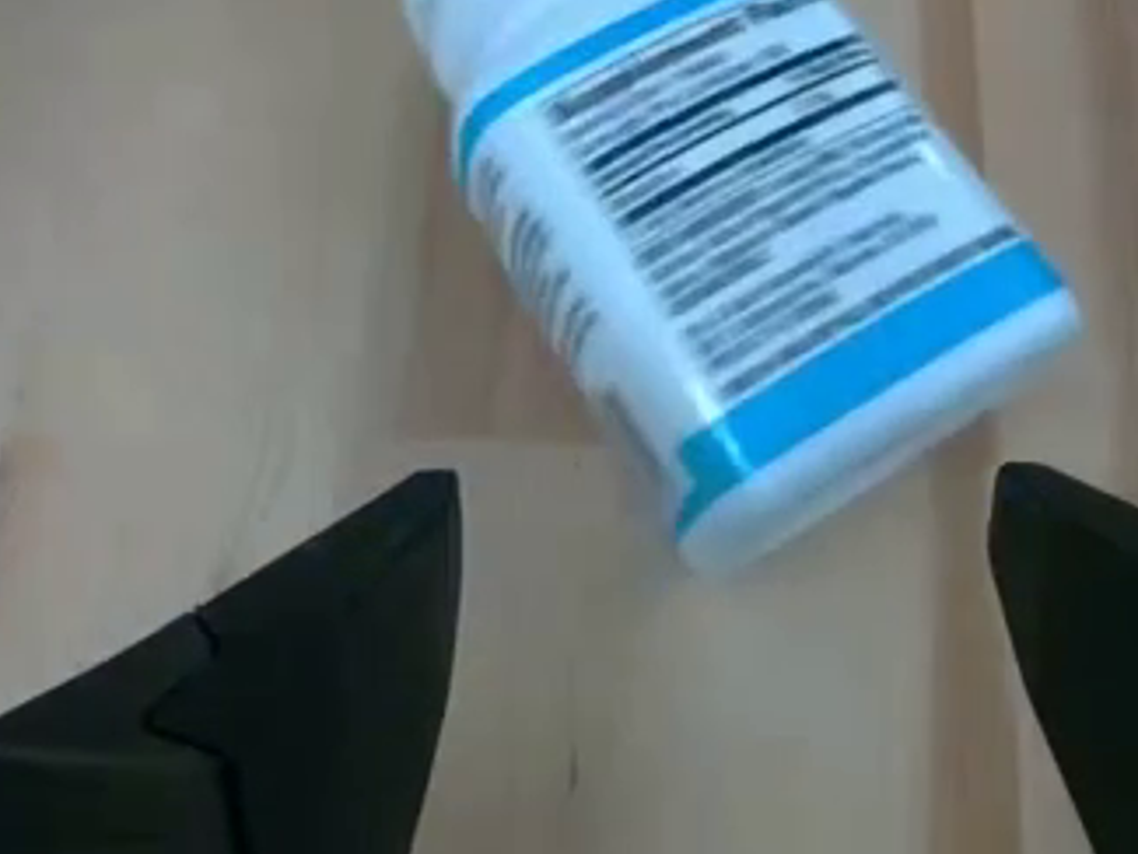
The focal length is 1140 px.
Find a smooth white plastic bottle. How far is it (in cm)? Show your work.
Pixel: (716, 208)
Edges: (516, 283), (876, 53)
Span in the image = √((876 − 516)² + (283 − 53)²) = 427 px
Actual span ≈ 4.7 cm
Depth = focal length × actual span / span in the image = 1140 × 4.7 / 427 = 12.5 cm
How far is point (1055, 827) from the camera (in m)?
0.133
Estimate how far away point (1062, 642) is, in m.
0.091
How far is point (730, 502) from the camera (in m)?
0.110
